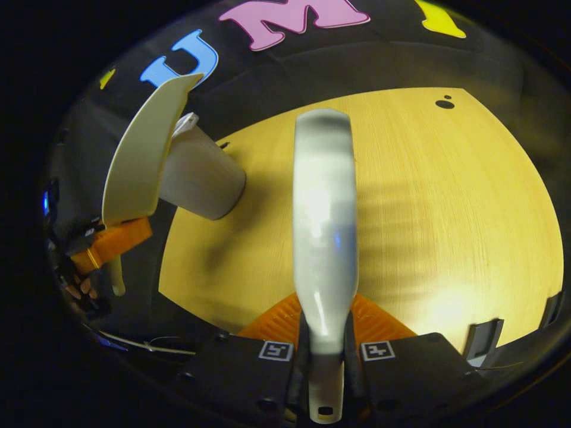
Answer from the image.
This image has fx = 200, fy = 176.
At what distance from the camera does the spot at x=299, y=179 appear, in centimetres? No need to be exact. The depth is 10 cm.
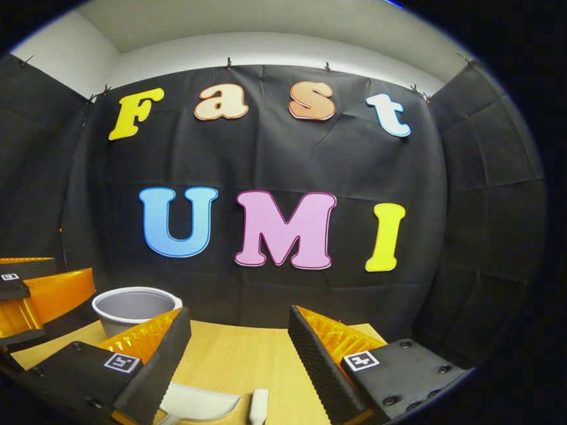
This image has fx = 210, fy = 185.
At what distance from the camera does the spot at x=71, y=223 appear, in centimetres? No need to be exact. The depth is 56 cm.
